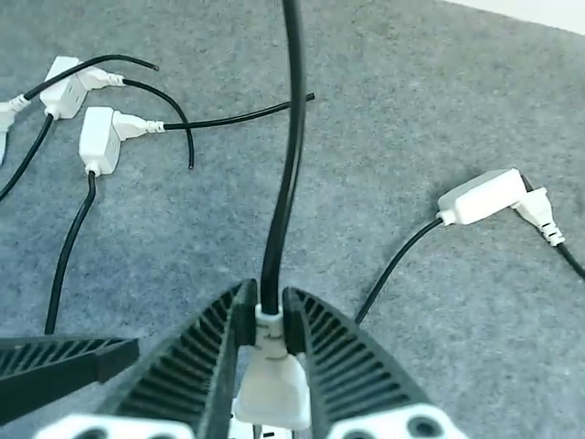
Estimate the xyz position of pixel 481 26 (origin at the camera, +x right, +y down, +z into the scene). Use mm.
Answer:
(188, -186, 409)

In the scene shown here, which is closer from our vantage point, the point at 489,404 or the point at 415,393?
the point at 415,393

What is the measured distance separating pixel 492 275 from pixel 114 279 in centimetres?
27.1

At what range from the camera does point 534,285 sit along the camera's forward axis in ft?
0.898

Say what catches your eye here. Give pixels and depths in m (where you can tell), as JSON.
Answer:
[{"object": "white two-prong plug", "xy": [270, 384], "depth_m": 0.133}, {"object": "thick black cable", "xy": [291, 137]}]

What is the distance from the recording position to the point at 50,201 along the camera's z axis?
0.356 meters

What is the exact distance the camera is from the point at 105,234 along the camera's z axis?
338 mm

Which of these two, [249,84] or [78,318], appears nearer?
[78,318]

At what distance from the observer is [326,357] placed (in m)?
0.099

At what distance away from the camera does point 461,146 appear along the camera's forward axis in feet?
1.107

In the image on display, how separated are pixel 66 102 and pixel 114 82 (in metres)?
0.050

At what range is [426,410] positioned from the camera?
0.258 ft

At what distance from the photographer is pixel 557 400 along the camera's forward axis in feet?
0.785

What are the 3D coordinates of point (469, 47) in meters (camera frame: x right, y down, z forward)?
(0.171, -0.160, 0.395)

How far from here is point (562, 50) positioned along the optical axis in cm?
37.9

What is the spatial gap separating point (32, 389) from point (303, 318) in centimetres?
8.0

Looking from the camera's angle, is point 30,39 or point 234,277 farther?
point 30,39

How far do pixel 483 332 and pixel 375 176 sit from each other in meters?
0.137
